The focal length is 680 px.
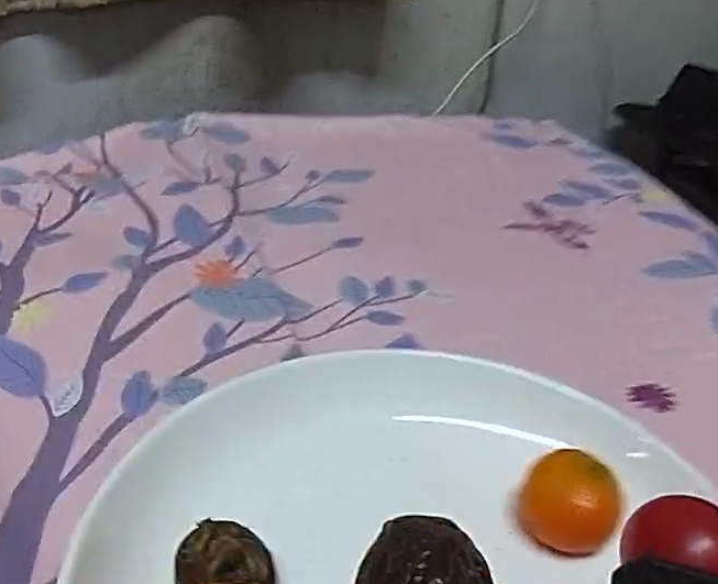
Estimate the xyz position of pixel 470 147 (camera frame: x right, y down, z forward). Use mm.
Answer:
(100, -136, 617)

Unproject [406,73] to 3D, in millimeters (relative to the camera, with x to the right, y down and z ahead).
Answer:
(74, -377, 1114)

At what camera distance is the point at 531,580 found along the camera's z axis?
23.4 centimetres

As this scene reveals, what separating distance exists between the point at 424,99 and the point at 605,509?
39.77 inches

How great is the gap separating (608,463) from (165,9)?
886 millimetres

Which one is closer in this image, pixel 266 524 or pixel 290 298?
pixel 266 524

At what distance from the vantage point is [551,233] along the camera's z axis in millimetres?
497

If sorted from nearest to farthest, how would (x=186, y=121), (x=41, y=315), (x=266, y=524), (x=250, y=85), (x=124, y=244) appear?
(x=266, y=524)
(x=41, y=315)
(x=124, y=244)
(x=186, y=121)
(x=250, y=85)

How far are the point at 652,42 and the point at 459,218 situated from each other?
1024mm

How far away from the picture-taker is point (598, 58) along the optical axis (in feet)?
4.01

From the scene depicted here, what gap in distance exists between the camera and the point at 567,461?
9.69 inches

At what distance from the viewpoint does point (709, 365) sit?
368 millimetres

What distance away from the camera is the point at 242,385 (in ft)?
0.89

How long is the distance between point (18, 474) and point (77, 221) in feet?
0.71

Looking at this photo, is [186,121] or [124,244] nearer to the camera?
[124,244]

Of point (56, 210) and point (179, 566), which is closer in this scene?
point (179, 566)

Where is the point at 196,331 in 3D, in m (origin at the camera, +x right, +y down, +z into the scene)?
(-0.085, 0.019, 0.347)

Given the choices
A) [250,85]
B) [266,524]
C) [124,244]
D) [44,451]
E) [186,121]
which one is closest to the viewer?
[266,524]

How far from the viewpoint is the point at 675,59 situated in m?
1.28

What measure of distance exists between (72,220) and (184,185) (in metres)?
0.08

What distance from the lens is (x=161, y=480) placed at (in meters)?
0.23

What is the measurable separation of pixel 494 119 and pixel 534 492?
51.8 cm

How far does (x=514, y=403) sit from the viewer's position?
0.964 feet
